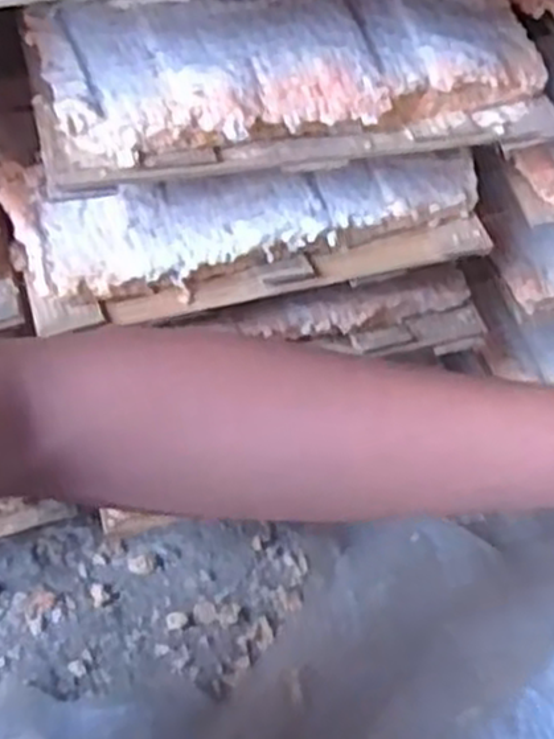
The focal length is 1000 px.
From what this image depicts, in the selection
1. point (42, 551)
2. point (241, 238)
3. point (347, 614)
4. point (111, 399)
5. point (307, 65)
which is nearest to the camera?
point (111, 399)

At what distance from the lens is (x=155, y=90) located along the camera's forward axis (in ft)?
1.301

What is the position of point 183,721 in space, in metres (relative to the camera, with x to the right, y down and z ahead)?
(-0.056, 0.212, 0.639)

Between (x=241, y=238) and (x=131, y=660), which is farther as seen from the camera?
(x=131, y=660)

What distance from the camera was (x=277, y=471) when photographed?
0.328 meters

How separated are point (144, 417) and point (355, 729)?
1.069 ft

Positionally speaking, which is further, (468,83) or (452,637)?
(452,637)

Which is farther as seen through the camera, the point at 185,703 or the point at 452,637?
the point at 185,703

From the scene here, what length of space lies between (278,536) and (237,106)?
420 mm

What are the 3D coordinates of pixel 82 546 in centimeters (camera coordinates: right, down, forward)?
(-13.5, 12.2, 72.3)

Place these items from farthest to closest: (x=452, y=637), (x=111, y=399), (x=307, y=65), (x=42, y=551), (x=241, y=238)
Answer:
(x=42, y=551) → (x=452, y=637) → (x=241, y=238) → (x=307, y=65) → (x=111, y=399)

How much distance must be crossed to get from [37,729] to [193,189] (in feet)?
1.193

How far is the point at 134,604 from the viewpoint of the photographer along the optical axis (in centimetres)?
70.6

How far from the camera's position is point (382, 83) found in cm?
40.5

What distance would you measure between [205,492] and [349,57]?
193mm

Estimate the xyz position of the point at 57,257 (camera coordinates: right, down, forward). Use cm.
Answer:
(-9.8, -5.1, 44.8)

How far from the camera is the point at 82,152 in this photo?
0.401 m

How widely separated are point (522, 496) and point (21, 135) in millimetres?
293

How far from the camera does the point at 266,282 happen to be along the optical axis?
0.470m

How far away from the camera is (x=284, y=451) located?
32.6 cm

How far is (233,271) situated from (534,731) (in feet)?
0.807

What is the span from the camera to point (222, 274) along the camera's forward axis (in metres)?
0.472

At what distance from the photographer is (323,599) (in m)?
0.660
